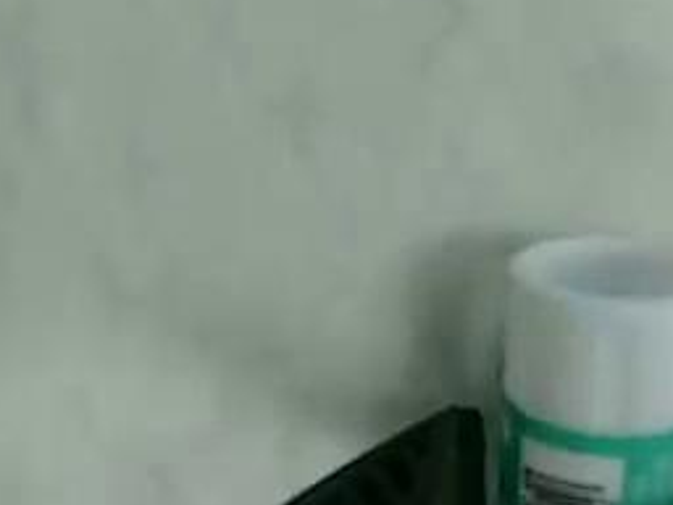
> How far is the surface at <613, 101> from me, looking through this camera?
12.8 cm.
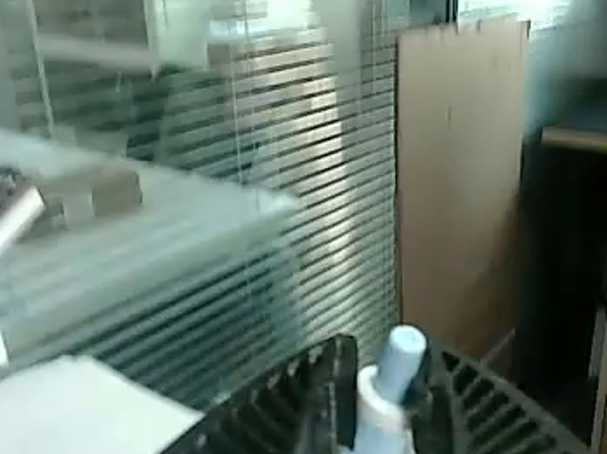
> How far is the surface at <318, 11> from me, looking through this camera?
107.8 cm.
